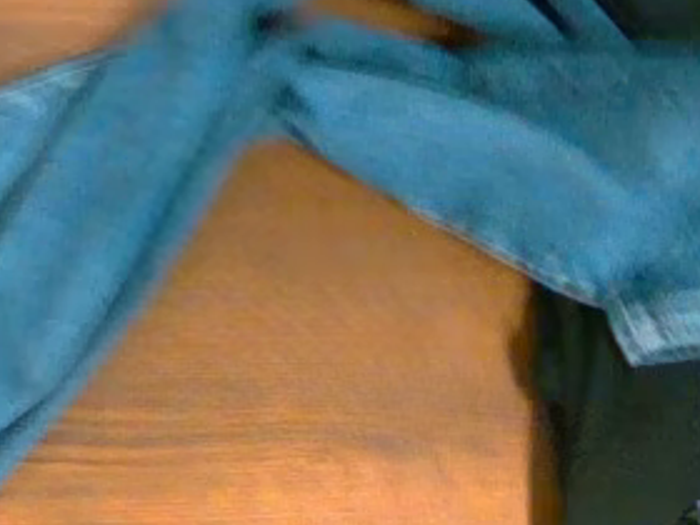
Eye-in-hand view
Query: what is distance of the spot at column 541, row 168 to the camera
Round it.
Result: 0.45 m
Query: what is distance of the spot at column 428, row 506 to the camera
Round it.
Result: 0.44 m
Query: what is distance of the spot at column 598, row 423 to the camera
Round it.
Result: 0.45 m
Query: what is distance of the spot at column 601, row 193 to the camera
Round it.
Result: 0.45 m
